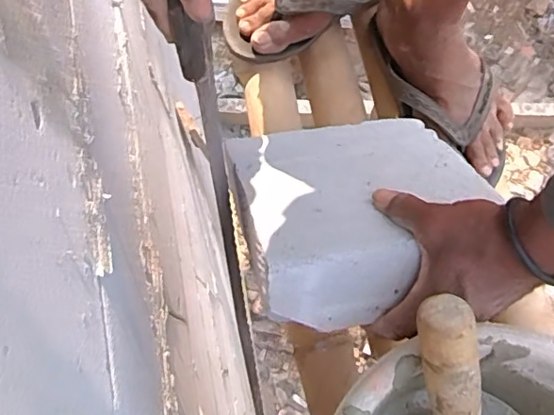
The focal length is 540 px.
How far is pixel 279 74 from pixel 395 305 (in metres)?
0.317

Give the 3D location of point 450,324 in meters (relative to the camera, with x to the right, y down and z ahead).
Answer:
(0.100, 0.068, 0.312)

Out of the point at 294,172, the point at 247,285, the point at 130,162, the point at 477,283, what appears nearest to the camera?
the point at 477,283

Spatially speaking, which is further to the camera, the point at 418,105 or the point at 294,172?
the point at 418,105

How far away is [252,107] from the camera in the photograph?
606 mm

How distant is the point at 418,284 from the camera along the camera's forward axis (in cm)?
37.3

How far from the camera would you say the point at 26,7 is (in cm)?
34.9

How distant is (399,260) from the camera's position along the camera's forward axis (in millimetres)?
377

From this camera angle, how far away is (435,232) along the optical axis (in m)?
0.357

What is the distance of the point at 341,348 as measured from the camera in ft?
1.734

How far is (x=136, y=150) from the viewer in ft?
2.139

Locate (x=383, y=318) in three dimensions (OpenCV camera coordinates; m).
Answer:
(0.079, 0.081, 0.397)

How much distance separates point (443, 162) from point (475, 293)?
149 mm

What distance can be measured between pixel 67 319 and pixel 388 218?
0.224m

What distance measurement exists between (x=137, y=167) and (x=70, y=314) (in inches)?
13.42

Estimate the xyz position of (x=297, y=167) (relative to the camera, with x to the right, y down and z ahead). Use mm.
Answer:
(18, -35, 468)

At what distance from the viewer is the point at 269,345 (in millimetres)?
2779

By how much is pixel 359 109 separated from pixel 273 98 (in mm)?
96

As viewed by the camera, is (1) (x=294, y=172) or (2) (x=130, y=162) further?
(2) (x=130, y=162)

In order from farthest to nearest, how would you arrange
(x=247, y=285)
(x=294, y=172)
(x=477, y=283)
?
(x=247, y=285) > (x=294, y=172) > (x=477, y=283)

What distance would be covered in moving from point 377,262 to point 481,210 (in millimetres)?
77

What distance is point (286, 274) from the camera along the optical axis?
36.2 centimetres

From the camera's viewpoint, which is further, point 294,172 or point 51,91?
point 294,172
